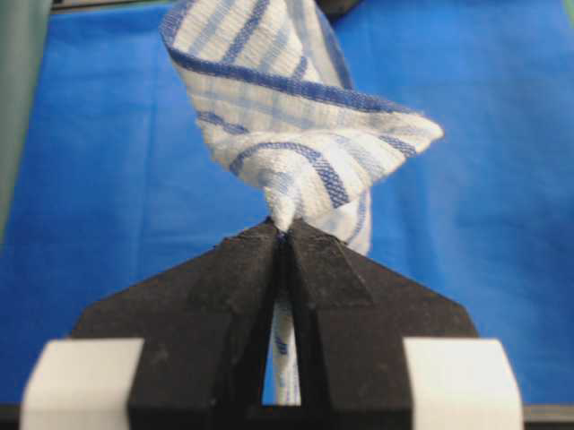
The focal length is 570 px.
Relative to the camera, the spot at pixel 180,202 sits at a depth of 64.0 centimetres.
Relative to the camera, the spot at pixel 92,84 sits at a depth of 75.2 centimetres.
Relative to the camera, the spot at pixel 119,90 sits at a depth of 74.2 centimetres.
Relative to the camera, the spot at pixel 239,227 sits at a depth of 61.5 centimetres.
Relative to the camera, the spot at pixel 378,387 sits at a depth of 8.6 centimetres.
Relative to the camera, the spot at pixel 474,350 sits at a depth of 8.6 centimetres.
